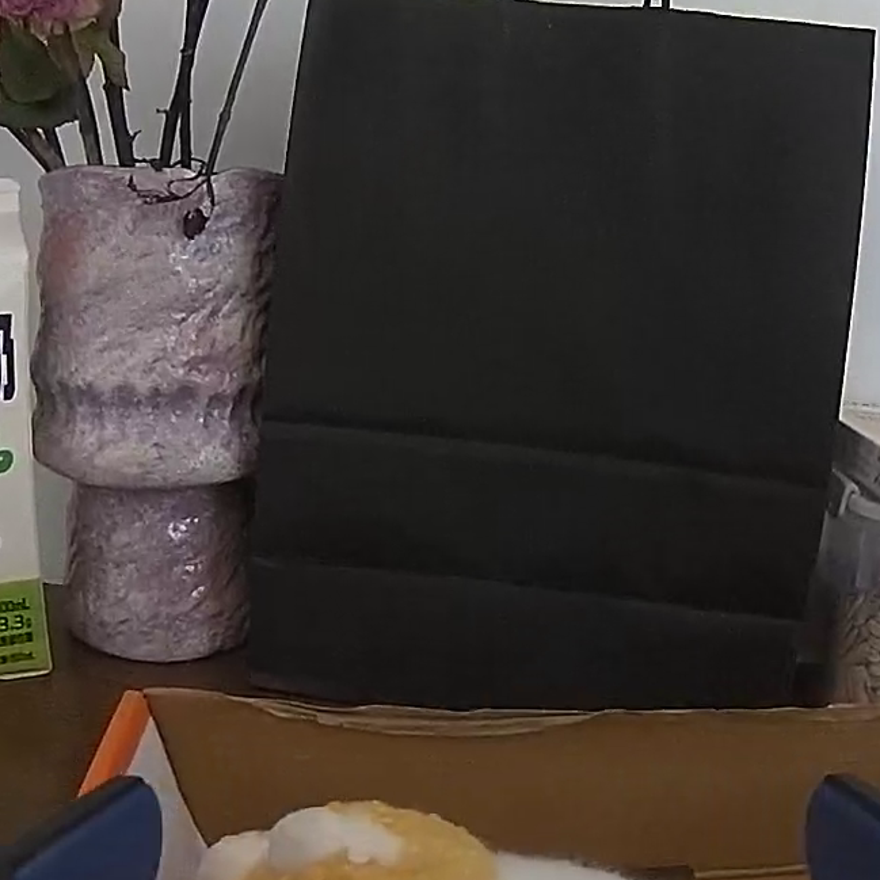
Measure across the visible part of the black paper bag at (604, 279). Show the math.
True size ≈ 24.8 cm
Opposite edges: (278, 245), (848, 306)
Size in pixels = sqrt((848 - 278)^2 + (306 - 245)^2) = 573 px
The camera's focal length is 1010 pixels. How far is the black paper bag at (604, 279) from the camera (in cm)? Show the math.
Distance from the camera = focal length * true size / size in pixels = 1010 * 24.8 / 573 = 43.7 cm
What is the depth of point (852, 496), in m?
0.430
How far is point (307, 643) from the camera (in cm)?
47.0
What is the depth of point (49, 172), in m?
0.424
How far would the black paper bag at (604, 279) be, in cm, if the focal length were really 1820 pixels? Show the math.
Distance from the camera = focal length * true size / size in pixels = 1820 * 24.8 / 573 = 78.8 cm
